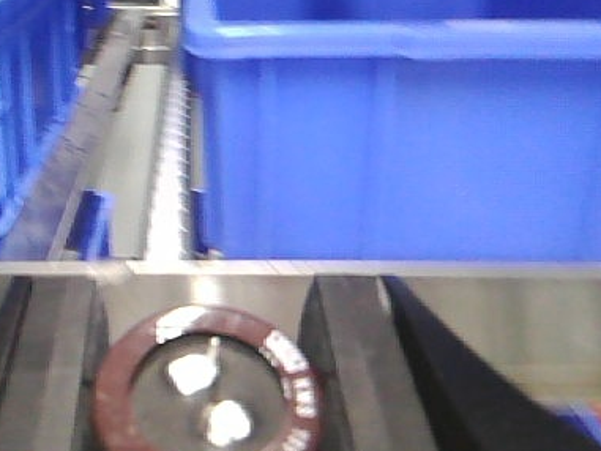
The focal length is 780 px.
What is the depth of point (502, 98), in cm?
44.9
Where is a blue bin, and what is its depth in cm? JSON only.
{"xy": [415, 100], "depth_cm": 45.0}
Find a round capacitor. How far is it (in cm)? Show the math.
Position in the image: (209, 399)
Endpoints: (93, 413), (319, 413)
Size in pixels = 319 − 93 = 226 px
Real size ≈ 2.6 cm
Distance = focal length × real size ÷ size in pixels = 780 × 2.6 ÷ 226 = 9.0 cm
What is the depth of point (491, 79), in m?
0.443
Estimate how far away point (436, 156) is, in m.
0.465
